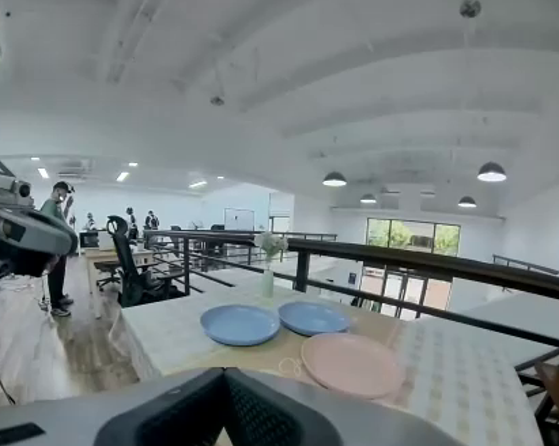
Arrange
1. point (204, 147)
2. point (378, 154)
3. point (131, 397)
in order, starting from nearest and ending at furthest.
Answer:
point (131, 397) < point (204, 147) < point (378, 154)

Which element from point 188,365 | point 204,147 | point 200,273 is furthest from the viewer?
point 204,147

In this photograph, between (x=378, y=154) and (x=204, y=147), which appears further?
(x=378, y=154)

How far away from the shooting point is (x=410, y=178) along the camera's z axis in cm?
520.6

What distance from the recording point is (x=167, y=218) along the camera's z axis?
4867mm

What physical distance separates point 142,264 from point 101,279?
177.5cm

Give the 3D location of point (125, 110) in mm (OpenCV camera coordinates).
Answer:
(-2177, -1853, 2491)

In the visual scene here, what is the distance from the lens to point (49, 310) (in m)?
1.396

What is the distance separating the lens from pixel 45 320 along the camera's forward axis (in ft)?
3.996

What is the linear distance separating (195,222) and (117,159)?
2.807 meters

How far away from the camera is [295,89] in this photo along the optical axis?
3241 millimetres

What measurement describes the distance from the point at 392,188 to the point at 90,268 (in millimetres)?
7154

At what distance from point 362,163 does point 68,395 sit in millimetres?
6346

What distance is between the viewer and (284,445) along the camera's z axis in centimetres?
5.0

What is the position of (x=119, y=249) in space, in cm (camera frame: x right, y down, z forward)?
(-124.5, 16.1, 129.2)

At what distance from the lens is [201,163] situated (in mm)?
3743

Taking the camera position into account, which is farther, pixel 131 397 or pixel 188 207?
pixel 188 207

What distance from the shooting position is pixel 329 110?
12.306ft

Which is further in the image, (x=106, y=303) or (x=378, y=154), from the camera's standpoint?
(x=378, y=154)

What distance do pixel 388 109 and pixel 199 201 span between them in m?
4.691

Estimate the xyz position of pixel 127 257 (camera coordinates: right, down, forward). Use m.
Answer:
(-1.163, 0.228, 1.290)

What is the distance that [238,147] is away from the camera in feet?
13.738

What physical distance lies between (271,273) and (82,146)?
3271mm
